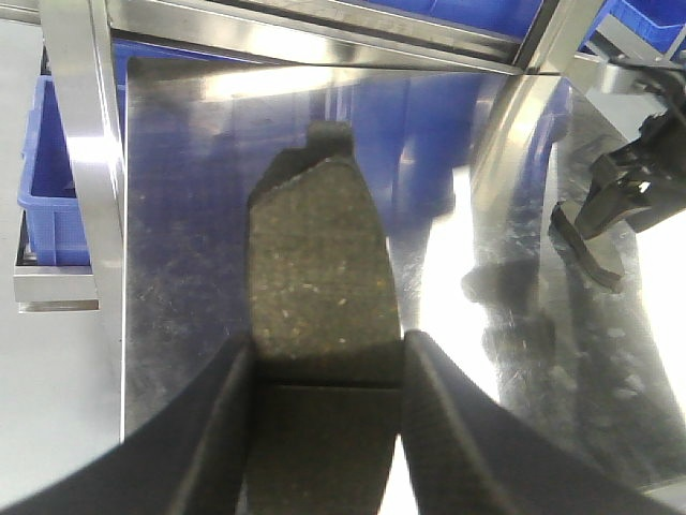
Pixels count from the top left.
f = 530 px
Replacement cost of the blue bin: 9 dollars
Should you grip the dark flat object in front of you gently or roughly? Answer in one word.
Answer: Gently
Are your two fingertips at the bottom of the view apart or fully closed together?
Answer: They are apart, with the dark object seen between them.
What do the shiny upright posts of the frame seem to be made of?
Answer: They seem to be made of shiny metal, such as steel.
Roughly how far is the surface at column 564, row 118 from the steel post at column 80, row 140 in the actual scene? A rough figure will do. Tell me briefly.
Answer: 608 millimeters or so.
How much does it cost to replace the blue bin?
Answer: 9 dollars
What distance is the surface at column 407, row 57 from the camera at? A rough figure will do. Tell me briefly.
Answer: 704 millimeters, roughly.
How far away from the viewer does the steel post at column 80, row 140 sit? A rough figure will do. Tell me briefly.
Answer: About 639 millimeters from the camera.
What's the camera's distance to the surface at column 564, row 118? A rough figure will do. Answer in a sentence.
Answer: The camera is 694 millimeters from the surface at column 564, row 118.
